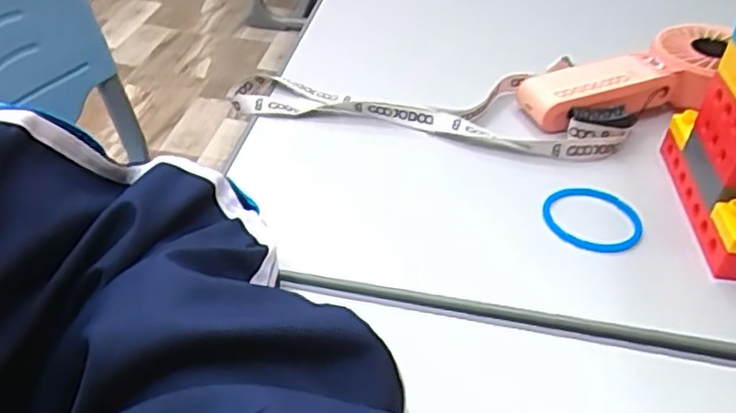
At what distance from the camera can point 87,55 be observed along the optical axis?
68.1 centimetres

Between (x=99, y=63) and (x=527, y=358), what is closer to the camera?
(x=527, y=358)

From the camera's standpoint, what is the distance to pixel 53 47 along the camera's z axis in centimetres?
66.7

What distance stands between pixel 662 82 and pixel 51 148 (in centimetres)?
39.7

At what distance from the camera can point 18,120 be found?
258 mm

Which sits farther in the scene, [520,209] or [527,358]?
[520,209]

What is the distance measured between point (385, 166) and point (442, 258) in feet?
0.344

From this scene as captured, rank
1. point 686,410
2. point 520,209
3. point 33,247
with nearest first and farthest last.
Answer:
point 33,247, point 686,410, point 520,209

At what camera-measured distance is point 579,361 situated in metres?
0.335

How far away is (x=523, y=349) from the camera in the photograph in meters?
0.337

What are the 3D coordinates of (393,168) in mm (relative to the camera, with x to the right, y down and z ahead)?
(19, -28, 496)

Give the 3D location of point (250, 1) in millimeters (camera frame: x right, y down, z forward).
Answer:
(-364, -636, 2043)

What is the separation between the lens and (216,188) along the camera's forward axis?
308 millimetres

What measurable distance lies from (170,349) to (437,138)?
27.4 centimetres

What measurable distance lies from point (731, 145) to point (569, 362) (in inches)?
5.76

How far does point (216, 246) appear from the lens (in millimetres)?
273

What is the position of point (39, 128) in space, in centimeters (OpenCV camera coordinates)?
(-13.4, -3.2, 26.4)

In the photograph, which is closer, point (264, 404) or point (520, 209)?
point (264, 404)

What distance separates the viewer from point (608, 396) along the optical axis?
33.7 cm

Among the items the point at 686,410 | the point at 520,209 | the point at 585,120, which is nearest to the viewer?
the point at 686,410

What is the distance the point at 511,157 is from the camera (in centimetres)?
45.3

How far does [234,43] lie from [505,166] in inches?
60.63

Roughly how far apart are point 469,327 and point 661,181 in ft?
0.630
